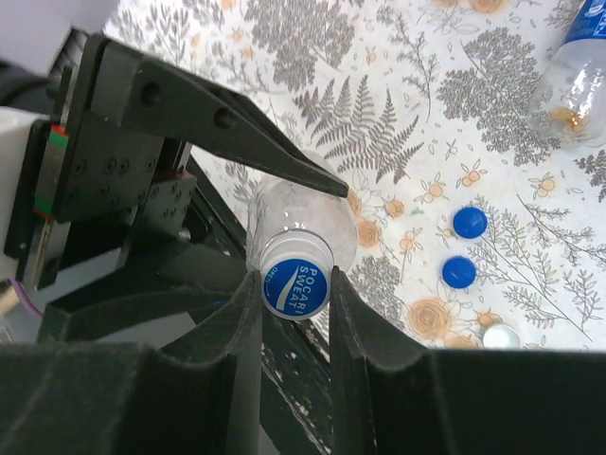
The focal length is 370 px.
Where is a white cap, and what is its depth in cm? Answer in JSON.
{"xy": [297, 261], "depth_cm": 13.9}
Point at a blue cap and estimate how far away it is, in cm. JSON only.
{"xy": [457, 270], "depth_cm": 35.0}
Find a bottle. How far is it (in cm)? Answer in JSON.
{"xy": [566, 109], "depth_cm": 31.8}
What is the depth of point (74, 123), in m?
0.111
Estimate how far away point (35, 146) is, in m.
0.112
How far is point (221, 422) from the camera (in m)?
0.061
